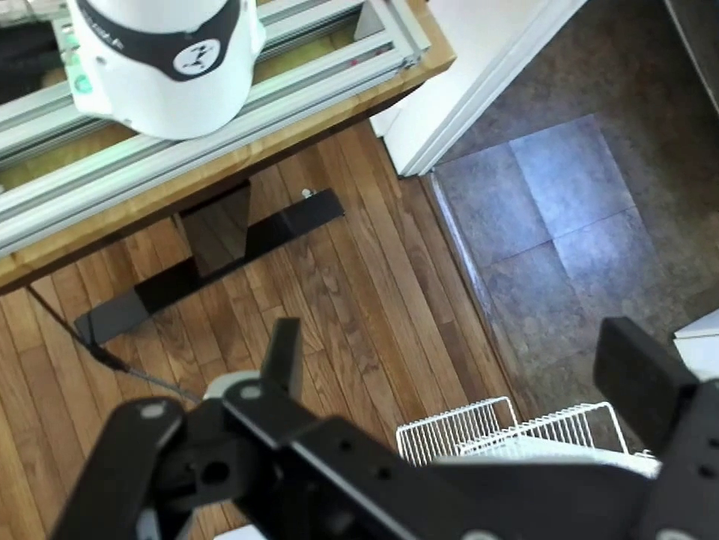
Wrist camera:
Q1. The point at (x=43, y=336) and the point at (x=97, y=206): distance? [inches] Leave out the unit.
A1. 34.5

Q2. The point at (x=229, y=231) and the point at (x=40, y=498): distance? [inches] Leave out the unit.
A2. 31.3

Q3. The point at (x=55, y=517) and the point at (x=22, y=91): distance? [inches] Leave out the unit.
A3. 41.0

Q4. How far back from the lens is the point at (x=22, y=91)? [inches] Leave out the unit.
A4. 19.5

Q5. Find the depth of the point at (x=55, y=325). [inches] Leave out the unit.
A5. 48.6

Q6. Is the point at (x=43, y=336) or is the point at (x=229, y=231) the farther one from the camera?
A6. point at (x=43, y=336)

Q7. closer to camera: the point at (x=55, y=517) or the point at (x=97, y=206)?
A7. point at (x=97, y=206)

